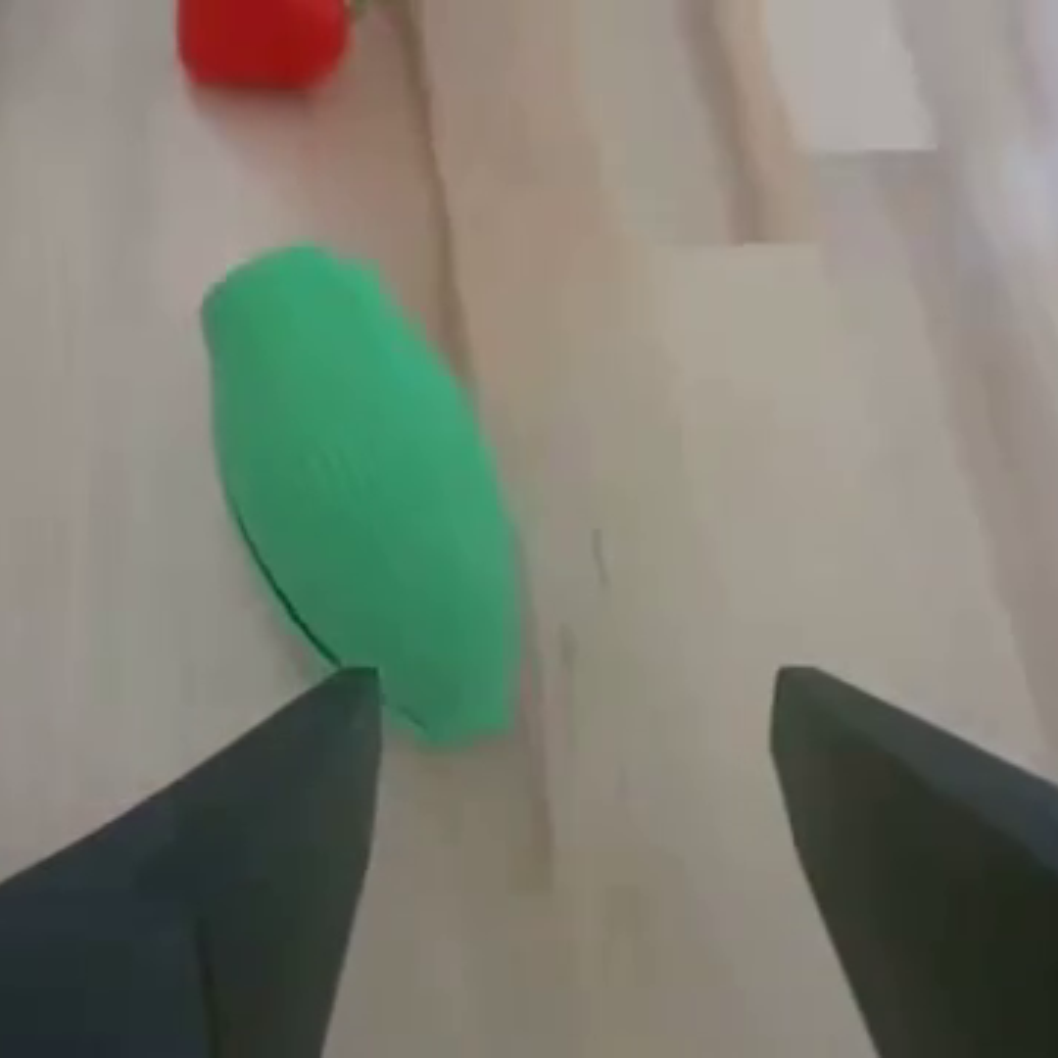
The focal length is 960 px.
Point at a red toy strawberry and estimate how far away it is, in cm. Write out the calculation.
Location: (257, 42)
Edges: (180, 45), (348, 45)
Size in the image = 348 − 180 = 168 px
Real size ≈ 3.8 cm
Depth = focal length × real size ÷ size in the image = 960 × 3.8 ÷ 168 = 21.7 cm
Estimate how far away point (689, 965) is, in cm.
17.9
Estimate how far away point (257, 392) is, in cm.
16.0
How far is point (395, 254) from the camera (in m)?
0.22
